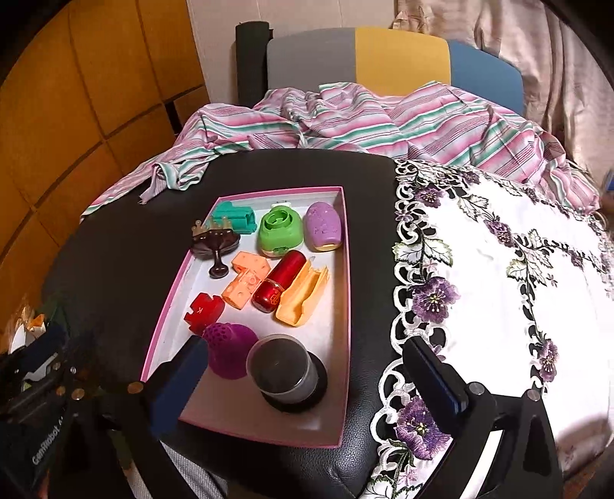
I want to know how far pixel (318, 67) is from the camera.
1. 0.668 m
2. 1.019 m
1
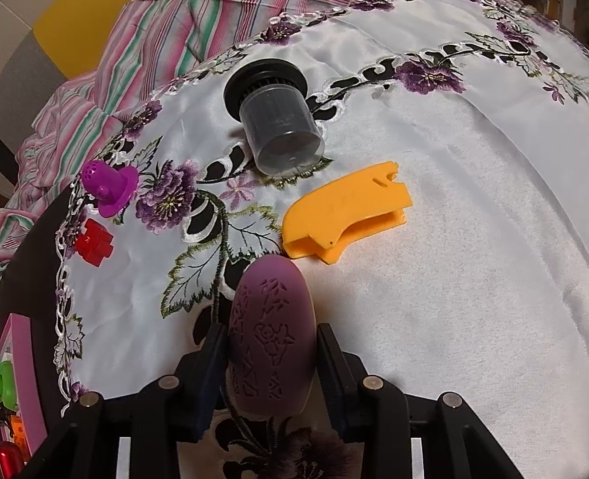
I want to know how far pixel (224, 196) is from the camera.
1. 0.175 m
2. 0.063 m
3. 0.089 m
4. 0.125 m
1
